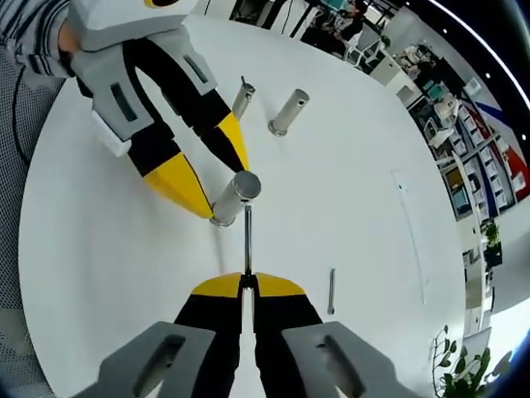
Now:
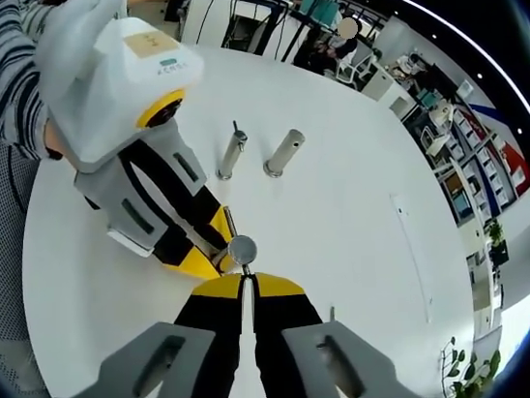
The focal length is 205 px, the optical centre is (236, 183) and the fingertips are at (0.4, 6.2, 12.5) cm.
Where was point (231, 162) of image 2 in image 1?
[240, 109]
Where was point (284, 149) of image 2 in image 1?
[290, 107]
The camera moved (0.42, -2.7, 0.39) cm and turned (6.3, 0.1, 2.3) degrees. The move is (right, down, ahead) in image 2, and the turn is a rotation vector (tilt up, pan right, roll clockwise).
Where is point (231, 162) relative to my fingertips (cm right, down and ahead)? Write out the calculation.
Match in image 1: (240, 109)
Lens distortion: too large to triangulate
Estimated depth ≈ 20.2 cm
Right of the camera = (x − centre x) × depth ÷ focal length = (231 − 236) × 20.2 ÷ 205 = -0.5 cm
Down from the camera = (y − centre y) × depth ÷ focal length = (162 − 183) × 20.2 ÷ 205 = -2.1 cm
Offset = (right, down, depth) − fingertips = (-0.5, -2.1, 20.2) − (0.4, 6.2, 12.5) = (-0.9, -8.3, 7.7) cm
Between the fingers? no
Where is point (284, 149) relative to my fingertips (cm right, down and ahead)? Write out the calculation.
Match in image 1: (290, 107)
Lens distortion: too large to triangulate
Estimated depth ≈ 21.7 cm
Right of the camera ≈ 5.3 cm
Down from the camera ≈ -3.7 cm
Offset = (right, down, depth) − fingertips = (5.3, -3.7, 21.7) − (0.4, 6.2, 12.5) = (4.9, -9.9, 9.2) cm
Between the fingers? no
